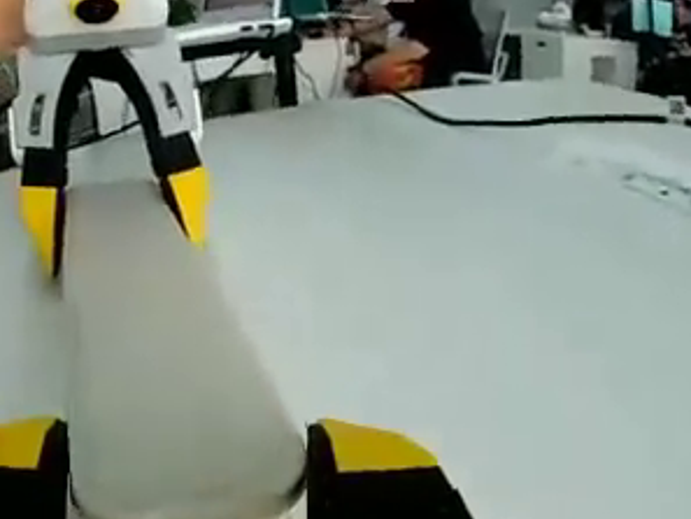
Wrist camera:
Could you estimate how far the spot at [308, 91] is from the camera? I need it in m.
Maybe 1.975 m.

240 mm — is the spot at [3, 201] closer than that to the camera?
nope

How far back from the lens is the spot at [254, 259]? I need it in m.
Roughly 0.270 m.

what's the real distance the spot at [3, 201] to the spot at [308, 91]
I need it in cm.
approx 175.8 cm

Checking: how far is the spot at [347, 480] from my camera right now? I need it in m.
0.089 m.

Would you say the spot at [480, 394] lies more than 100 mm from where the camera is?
yep

